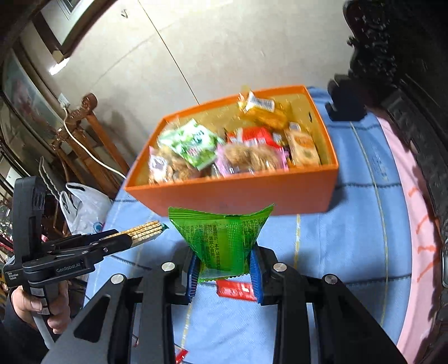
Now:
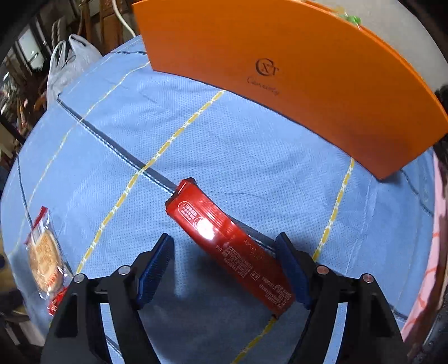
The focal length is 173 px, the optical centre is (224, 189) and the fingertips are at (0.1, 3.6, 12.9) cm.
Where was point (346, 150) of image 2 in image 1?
[291, 211]
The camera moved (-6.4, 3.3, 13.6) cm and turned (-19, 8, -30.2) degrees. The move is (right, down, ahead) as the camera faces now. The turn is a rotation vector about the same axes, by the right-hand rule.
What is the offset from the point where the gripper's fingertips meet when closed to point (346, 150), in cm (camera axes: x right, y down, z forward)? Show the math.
In image 1: (291, 211)
Lens distortion: too large to triangulate
Estimated depth ~ 13.8 cm
Right of the camera ~ 12.3 cm
Down from the camera ~ -4.0 cm
From the fingertips = (right, down, depth) - fingertips = (12.3, -4.0, 13.8) - (0.1, 3.6, 12.9) = (12.2, -7.6, 0.9) cm
Is that point where the fingertips would close? no
